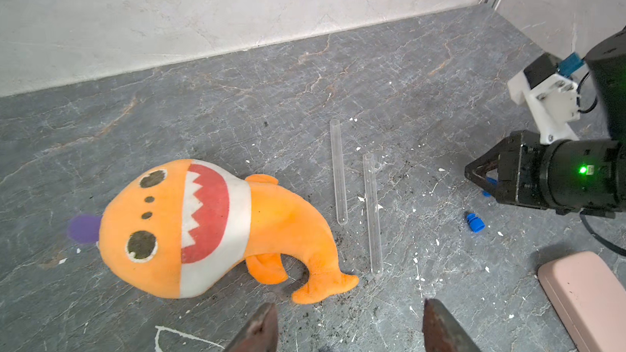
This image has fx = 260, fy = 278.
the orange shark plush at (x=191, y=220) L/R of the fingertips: left
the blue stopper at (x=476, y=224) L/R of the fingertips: right
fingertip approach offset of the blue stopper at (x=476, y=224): 19.4 cm
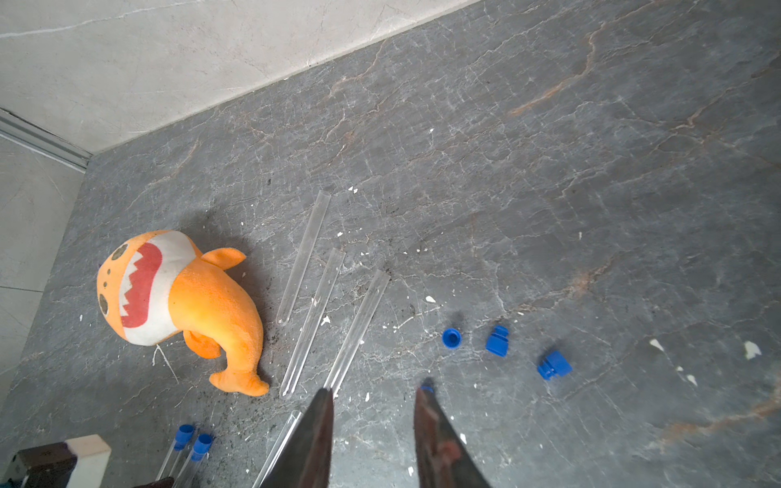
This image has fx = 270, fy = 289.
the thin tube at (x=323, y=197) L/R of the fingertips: left
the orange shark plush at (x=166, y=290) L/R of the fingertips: left
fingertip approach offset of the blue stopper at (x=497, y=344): 10.0 cm
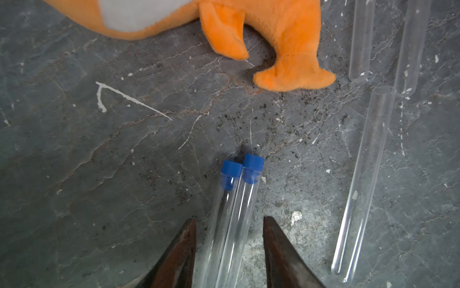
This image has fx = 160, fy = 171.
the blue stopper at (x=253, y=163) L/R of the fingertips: right
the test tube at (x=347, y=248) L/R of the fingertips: right
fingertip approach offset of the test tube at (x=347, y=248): 1.7 cm
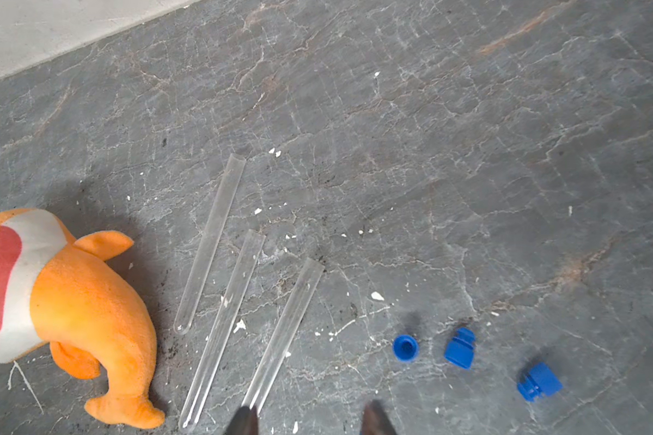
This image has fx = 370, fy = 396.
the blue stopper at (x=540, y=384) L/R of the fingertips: right
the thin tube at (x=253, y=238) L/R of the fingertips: left
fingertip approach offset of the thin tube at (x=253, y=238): 19.7 cm
